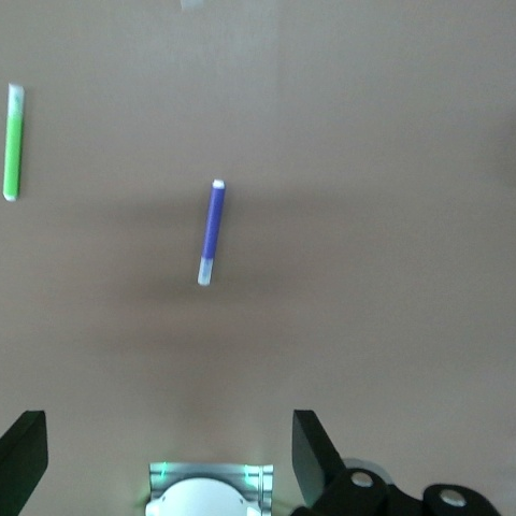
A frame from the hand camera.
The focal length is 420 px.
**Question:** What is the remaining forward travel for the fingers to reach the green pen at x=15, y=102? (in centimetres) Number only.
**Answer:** 31.8

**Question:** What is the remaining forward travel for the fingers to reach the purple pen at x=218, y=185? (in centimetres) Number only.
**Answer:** 32.3

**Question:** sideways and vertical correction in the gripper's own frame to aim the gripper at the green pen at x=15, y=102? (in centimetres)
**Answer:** 19.3 left, then 21.4 up

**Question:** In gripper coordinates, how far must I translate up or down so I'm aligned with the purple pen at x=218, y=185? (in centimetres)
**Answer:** 12.2 up

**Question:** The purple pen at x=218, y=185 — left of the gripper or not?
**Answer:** No.

